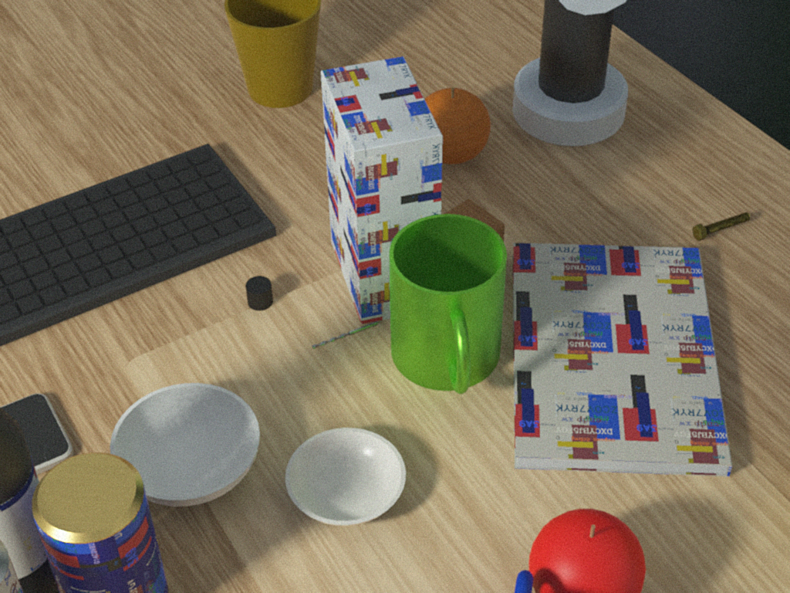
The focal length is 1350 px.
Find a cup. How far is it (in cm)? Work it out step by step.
Pixel: (275, 50)
Opposite edges: (238, 54), (315, 54)
Size in the image = 315 − 238 = 77 px
Real size ≈ 7.0 cm
Distance from the camera = focal length × real size / size in the image = 1350 × 7.0 / 77 = 122.7 cm
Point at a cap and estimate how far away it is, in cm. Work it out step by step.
Pixel: (259, 293)
Opposite edges: (257, 275), (261, 310)
Size in the image = √((261 − 257)² + (310 − 275)²) = 35 px
Real size ≈ 2.8 cm
Distance from the camera = focal length × real size / size in the image = 1350 × 2.8 / 35 = 108.0 cm
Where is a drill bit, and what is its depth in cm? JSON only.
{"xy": [348, 333], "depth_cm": 104.8}
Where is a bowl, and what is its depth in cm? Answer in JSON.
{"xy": [187, 442], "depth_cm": 97.2}
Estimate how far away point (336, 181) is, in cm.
103.4
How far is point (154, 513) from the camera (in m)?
0.94
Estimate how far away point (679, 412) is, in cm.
97.4
